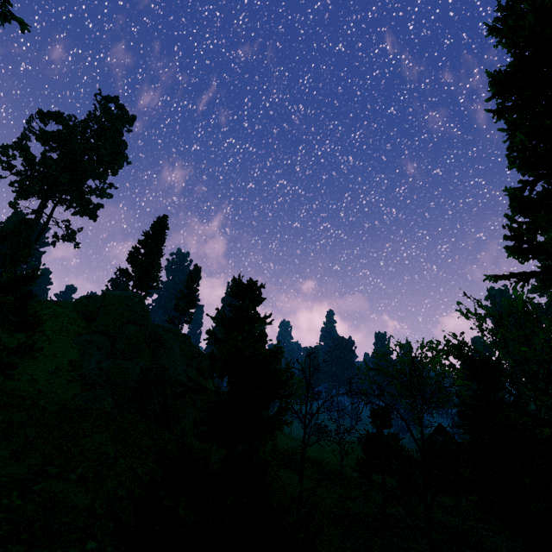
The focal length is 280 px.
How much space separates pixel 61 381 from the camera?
20.5 meters

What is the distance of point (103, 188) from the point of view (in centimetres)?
4638

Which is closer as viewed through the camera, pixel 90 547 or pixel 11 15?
pixel 90 547

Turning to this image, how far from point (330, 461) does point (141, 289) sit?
108 ft

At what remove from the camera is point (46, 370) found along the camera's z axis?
20.5 m

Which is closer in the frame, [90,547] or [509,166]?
[90,547]

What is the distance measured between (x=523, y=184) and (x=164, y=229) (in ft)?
133

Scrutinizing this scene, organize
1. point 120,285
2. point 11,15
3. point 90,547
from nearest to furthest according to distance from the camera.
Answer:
point 90,547 < point 11,15 < point 120,285

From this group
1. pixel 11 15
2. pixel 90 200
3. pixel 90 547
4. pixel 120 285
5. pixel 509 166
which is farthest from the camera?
pixel 120 285

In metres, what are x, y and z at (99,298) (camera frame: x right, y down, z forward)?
(-17.51, 2.27, 27.41)

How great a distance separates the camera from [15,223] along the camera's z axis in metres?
28.8

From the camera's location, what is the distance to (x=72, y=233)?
145 feet

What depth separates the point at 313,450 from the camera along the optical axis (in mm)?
38875

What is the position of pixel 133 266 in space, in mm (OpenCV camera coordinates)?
(-19782, -1375, 38250)

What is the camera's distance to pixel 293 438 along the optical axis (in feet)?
152

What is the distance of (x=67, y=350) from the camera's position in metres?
22.6

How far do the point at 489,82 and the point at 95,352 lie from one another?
31.0 metres

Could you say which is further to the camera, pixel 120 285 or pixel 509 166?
pixel 120 285

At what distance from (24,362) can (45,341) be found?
244 cm

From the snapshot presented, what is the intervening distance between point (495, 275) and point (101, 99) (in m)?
67.7

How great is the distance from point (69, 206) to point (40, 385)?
3651cm

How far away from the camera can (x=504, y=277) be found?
30.5ft

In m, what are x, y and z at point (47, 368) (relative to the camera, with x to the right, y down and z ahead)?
(-17.07, 6.91, 20.58)
